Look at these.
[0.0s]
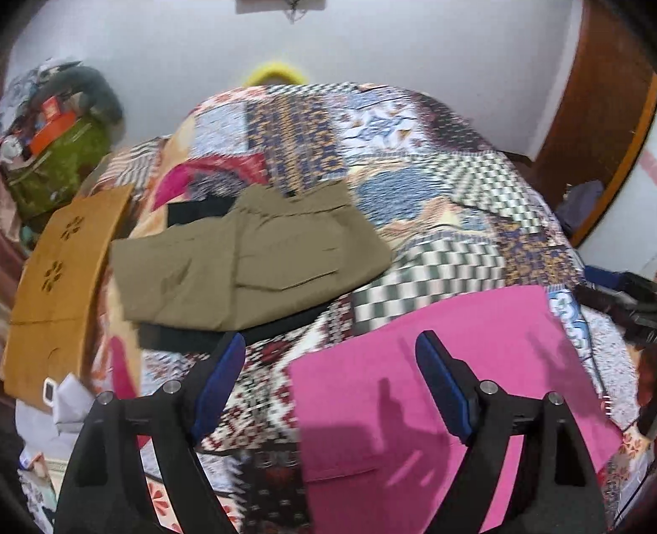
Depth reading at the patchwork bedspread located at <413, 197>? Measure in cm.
32.6 cm.

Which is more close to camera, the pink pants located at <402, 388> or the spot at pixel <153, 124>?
The pink pants located at <402, 388>.

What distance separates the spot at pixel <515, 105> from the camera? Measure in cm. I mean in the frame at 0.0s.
125.6 cm.

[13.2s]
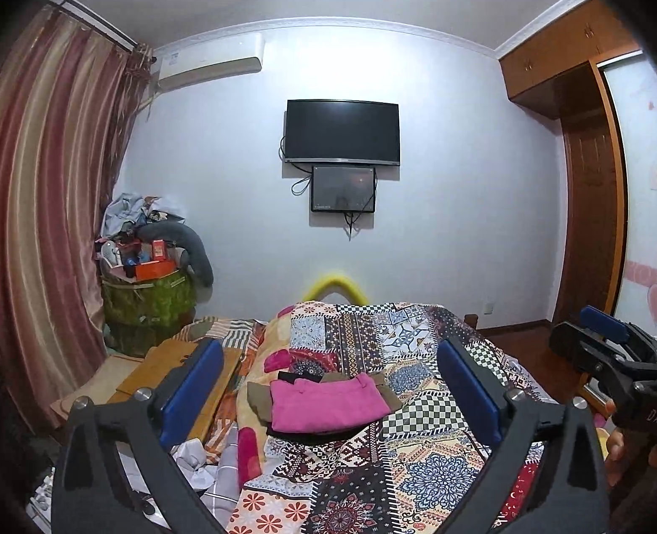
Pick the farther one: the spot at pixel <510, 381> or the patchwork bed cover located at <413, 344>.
The patchwork bed cover located at <413, 344>.

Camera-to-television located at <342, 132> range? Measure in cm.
145.8 cm.

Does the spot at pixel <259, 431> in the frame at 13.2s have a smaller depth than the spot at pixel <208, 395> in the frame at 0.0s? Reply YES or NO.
NO.

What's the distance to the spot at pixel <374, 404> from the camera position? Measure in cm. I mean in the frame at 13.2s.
50.7 cm.

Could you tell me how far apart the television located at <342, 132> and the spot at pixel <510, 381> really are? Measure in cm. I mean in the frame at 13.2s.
153.8 cm.

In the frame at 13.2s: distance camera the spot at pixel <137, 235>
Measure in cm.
138.5 cm.

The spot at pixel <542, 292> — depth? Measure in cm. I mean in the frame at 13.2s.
180.4 cm.

